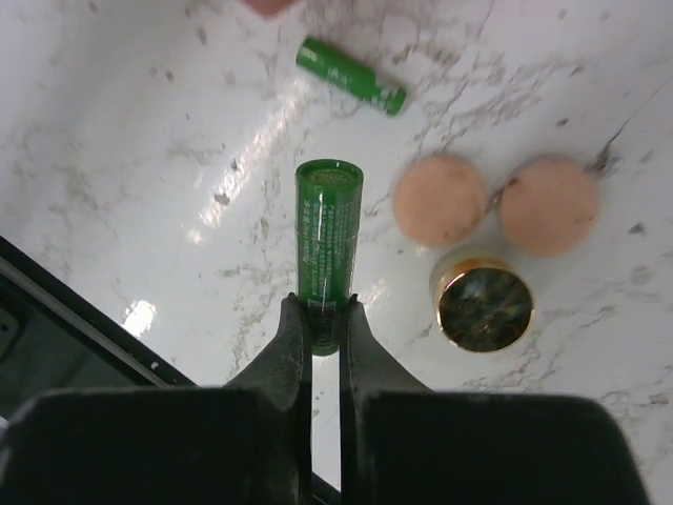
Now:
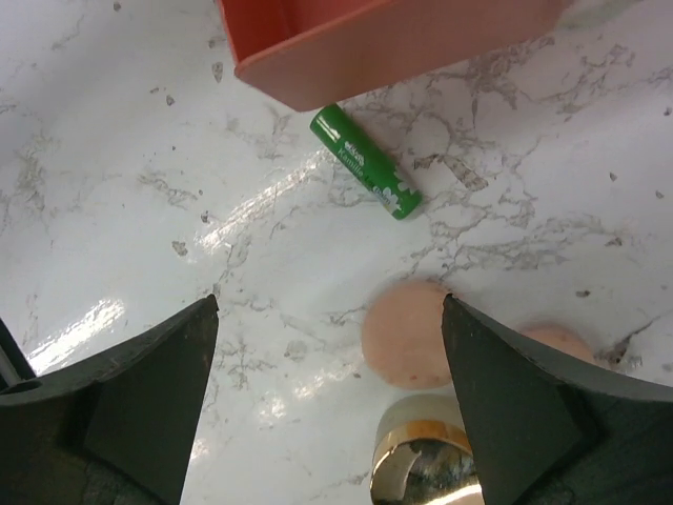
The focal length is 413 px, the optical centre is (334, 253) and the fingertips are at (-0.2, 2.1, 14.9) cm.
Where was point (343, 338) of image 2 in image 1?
[380, 225]
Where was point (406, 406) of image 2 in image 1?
[447, 259]
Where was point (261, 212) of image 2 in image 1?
[280, 144]
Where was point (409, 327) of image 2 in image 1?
[431, 196]
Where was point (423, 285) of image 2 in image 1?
[430, 160]
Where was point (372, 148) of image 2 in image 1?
[353, 64]
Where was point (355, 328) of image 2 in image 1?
[388, 213]
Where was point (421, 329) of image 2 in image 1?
[441, 194]
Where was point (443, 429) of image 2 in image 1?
[480, 261]
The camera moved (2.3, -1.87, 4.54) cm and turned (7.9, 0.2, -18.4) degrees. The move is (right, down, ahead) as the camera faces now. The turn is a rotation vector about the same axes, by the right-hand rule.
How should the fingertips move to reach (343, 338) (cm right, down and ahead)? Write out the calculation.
Match in image 1: (380, 225)
Lens distortion: small
With the camera's turn undone = (380, 225) rotated by (-7.9, -0.2, 18.4) degrees = (376, 297)
Shift in y = 297 - 338 = -41 px
Pixels from centre = 297 - 253 = 44 px
Depth = (focal length * move down - pixels from centre * move ahead) / shift = (413 * (-1.87) - 44 * 4.54) / (-41) = (-772.31 - 199.76) / (-41) = -972.07 / (-41) = 23.7 cm
Right of the camera = (x - centre x) * depth / focal length = (343 - 334) * 23.7 / 413 = 0.5 cm
Down from the camera = (y - centre y) * depth / focal length = (338 - 253) * 23.7 / 413 = 4.9 cm
Offset = (right, down, depth) - fingertips = (0.5, 4.9, 23.7) - (-0.2, 2.1, 14.9) = (0.7, 2.8, 8.8) cm
Between the fingers? no
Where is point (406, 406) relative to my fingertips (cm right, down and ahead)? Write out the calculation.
Match in image 1: (447, 259)
Lens distortion: small
With the camera's turn undone = (447, 259) rotated by (-7.9, -0.2, 18.4) degrees = (430, 351)
Shift in y = 351 - 406 = -55 px
Pixels from centre = 351 - 253 = 98 px
Depth = (focal length * move down - pixels from centre * move ahead) / shift = (413 * (-1.87) - 98 * 4.54) / (-55) = (-772.31 - 444.92) / (-55) = -1217.23 / (-55) = 22.1 cm
Right of the camera = (x - centre x) * depth / focal length = (406 - 334) * 22.1 / 413 = 3.9 cm
Down from the camera = (y - centre y) * depth / focal length = (406 - 253) * 22.1 / 413 = 8.2 cm
Offset = (right, down, depth) - fingertips = (3.9, 8.2, 22.1) - (-0.2, 2.1, 14.9) = (4.1, 6.1, 7.2) cm
Between the fingers? no
